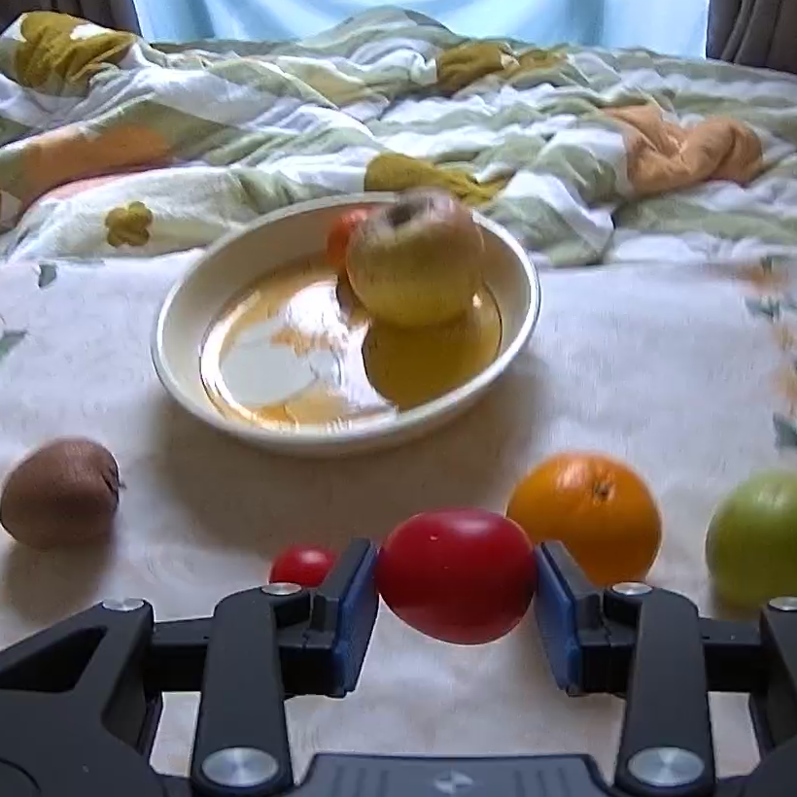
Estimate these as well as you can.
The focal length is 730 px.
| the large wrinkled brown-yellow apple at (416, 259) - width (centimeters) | 6.5 |
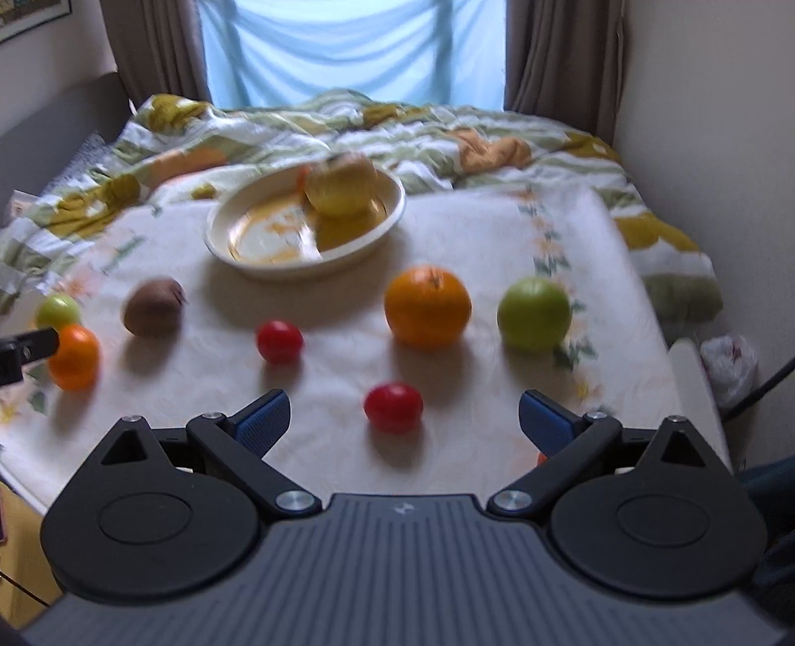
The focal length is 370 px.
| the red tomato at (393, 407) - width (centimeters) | 3.3 |
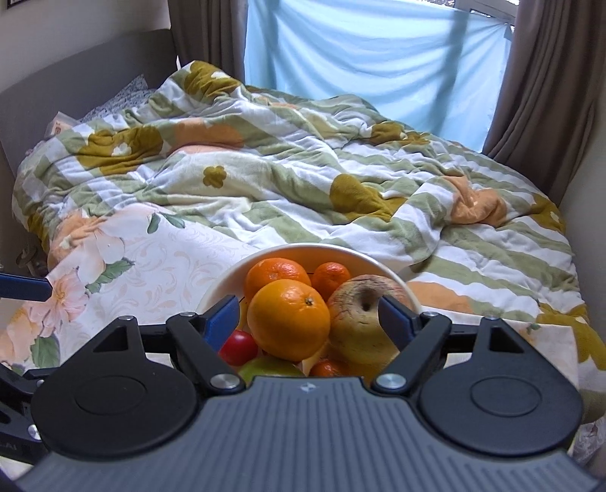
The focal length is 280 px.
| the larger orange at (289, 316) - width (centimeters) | 5.6 |
